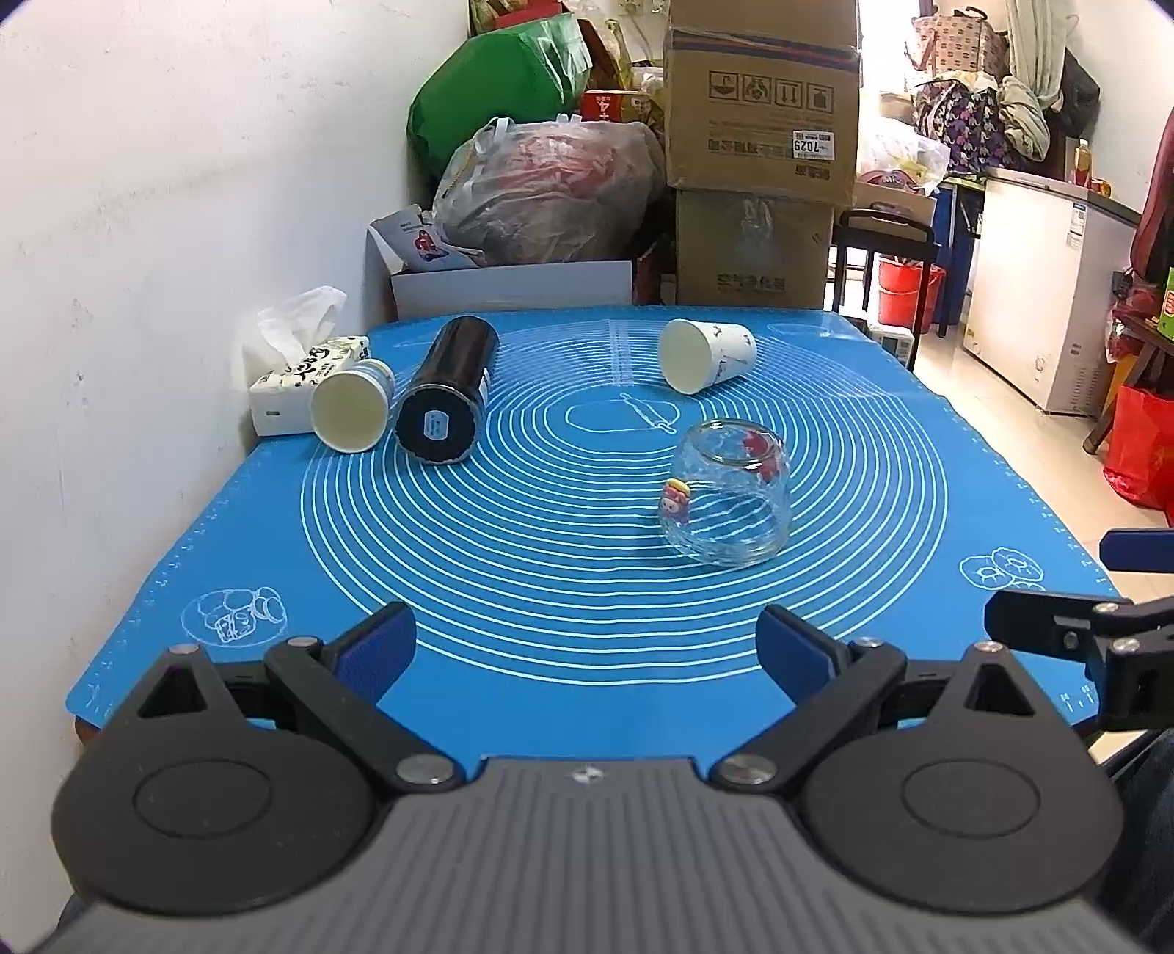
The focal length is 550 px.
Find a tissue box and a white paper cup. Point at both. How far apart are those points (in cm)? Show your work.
Tissue box: at (298, 375), depth ≈ 45.2 cm
White paper cup: at (705, 354), depth ≈ 47.1 cm
Offset across the image ≈ 37.3 cm
Depth offset = 47.1 - 45.2 = 1.9 cm
Straight-line distance = √(offset across the image² + depth offset²) = √(37.3² + 1.9²) = 37.3 cm
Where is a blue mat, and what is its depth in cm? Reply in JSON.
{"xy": [558, 558], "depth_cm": 32.1}
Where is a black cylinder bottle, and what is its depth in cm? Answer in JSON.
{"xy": [448, 401], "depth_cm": 38.9}
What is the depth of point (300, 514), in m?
0.36
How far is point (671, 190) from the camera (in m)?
0.88
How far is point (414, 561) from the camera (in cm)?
32.0
